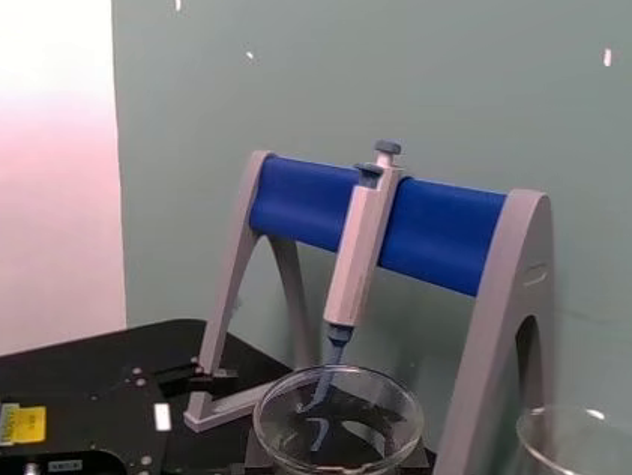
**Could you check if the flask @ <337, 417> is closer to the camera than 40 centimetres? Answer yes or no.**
Yes.

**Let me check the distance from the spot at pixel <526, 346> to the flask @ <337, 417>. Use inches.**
10.8 inches.

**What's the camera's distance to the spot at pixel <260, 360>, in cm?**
74.5 centimetres.

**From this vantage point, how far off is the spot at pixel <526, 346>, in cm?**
41.0 centimetres.

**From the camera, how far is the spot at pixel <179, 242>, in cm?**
91.2 centimetres.

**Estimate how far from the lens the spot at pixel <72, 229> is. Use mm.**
1014 millimetres.

